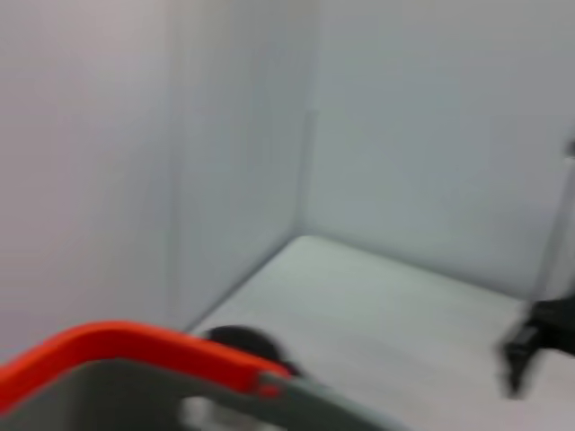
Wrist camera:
The distance from the camera to the point at (544, 39) is 28.0 inches.
The distance from the camera to the point at (269, 21) is 25.4 inches.
The distance from the camera to the point at (40, 417) is 13.2 inches.
The distance from the camera to the point at (534, 145) is 30.1 inches.
The distance from the camera to the point at (332, 156) is 34.9 inches.
The distance from the camera to the point at (410, 345) is 27.3 inches.
The point at (214, 65) appears at a camera distance of 21.9 inches.
